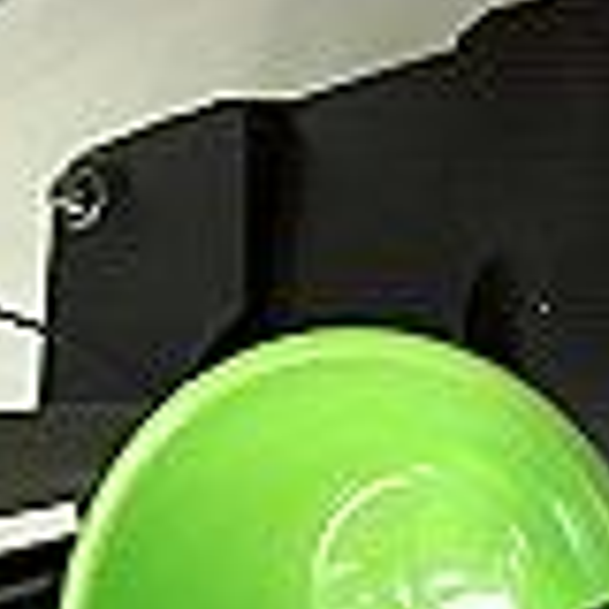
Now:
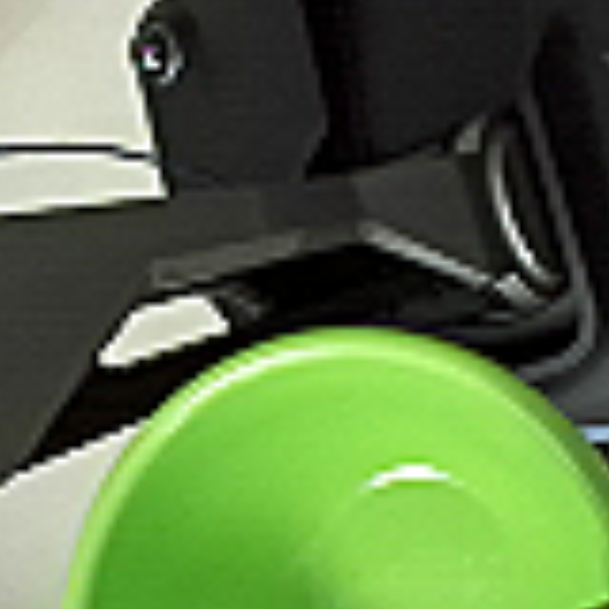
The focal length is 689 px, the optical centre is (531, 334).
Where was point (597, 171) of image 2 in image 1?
hidden
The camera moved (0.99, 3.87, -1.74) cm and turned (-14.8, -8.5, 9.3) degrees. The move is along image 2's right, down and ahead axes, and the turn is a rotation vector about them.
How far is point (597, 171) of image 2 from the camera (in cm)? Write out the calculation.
Match in image 1: hidden, so can't triangulate
Depth ≈ 43.8 cm
